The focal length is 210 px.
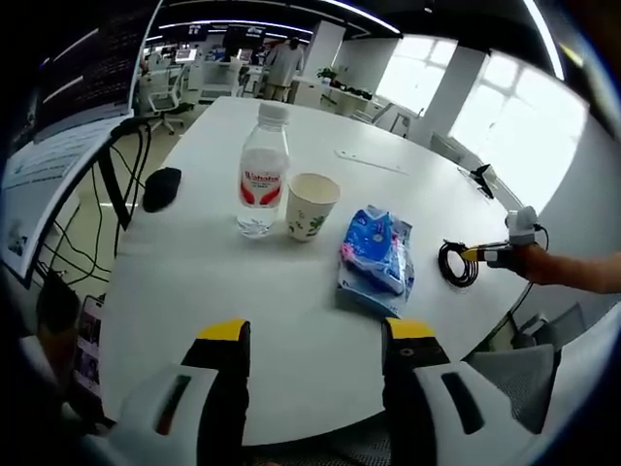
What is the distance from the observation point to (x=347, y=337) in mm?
221

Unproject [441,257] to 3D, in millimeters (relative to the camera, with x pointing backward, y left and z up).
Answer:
(-367, -257, -52)

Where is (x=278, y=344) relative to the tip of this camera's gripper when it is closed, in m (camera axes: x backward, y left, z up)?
(-0.070, 0.038, -0.069)

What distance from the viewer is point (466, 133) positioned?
2104 mm

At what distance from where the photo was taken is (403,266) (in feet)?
1.032

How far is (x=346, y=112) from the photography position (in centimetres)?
319.8

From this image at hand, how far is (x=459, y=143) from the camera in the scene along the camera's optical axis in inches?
87.88

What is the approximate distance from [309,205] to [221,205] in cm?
15.6

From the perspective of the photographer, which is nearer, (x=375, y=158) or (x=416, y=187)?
(x=416, y=187)

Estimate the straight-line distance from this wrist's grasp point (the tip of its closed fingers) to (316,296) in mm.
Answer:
128

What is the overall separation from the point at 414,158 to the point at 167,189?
0.992 meters

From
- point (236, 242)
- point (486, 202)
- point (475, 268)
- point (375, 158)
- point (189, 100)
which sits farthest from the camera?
point (189, 100)

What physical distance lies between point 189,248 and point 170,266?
0.038m

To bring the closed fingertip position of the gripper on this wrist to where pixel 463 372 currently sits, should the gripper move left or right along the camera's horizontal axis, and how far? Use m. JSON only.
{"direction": "right", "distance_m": 0.058}

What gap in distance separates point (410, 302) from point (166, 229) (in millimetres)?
383

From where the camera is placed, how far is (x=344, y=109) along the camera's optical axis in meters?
3.204

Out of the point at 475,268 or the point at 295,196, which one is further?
the point at 475,268

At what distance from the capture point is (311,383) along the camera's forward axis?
0.565 feet

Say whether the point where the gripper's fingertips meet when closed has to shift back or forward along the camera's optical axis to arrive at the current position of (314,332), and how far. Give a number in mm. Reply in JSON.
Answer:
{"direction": "forward", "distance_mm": 91}

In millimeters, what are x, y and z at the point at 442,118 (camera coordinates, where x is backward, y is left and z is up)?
(-2408, -1980, 1779)

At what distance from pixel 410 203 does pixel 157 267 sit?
0.566 meters

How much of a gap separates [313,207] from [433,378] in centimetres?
21.7

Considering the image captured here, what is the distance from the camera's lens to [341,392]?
0.171 meters

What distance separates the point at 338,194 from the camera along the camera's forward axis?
0.893 feet

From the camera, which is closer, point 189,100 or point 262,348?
point 262,348

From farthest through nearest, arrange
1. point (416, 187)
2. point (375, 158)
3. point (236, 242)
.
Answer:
1. point (375, 158)
2. point (416, 187)
3. point (236, 242)

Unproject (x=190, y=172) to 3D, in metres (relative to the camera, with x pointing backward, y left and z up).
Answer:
(-0.337, 0.248, 0.118)
